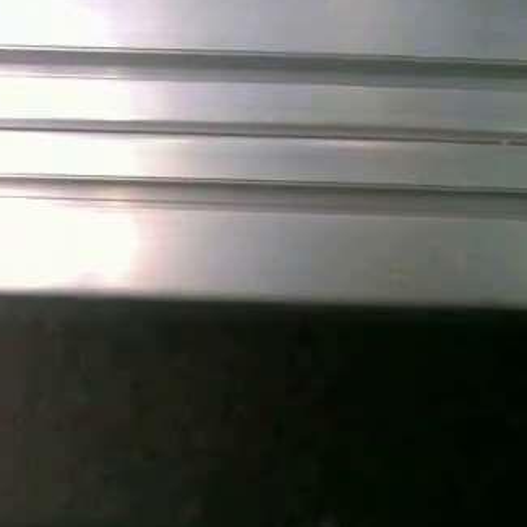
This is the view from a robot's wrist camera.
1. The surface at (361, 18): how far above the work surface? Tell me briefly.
It's 0 mm up.
